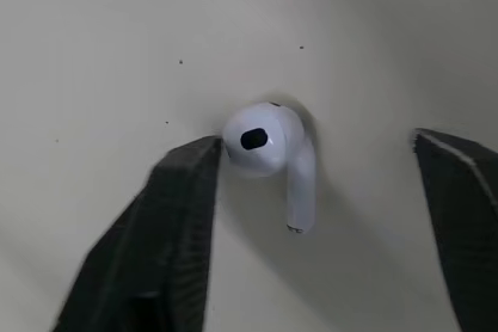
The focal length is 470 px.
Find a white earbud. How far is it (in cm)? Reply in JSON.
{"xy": [266, 139], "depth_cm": 9.7}
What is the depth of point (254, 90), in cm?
10.3
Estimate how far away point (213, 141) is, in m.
0.095
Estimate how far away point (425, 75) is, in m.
0.098
